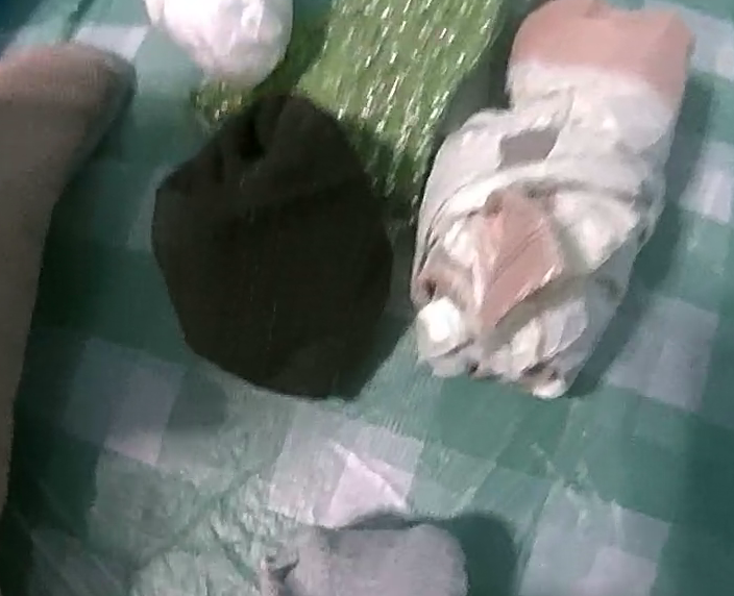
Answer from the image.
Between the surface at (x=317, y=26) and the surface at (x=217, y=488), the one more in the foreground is the surface at (x=217, y=488).
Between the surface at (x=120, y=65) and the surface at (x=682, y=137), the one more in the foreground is the surface at (x=682, y=137).
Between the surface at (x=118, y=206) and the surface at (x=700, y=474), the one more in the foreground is the surface at (x=700, y=474).
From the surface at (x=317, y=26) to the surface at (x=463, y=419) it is 0.127 m.
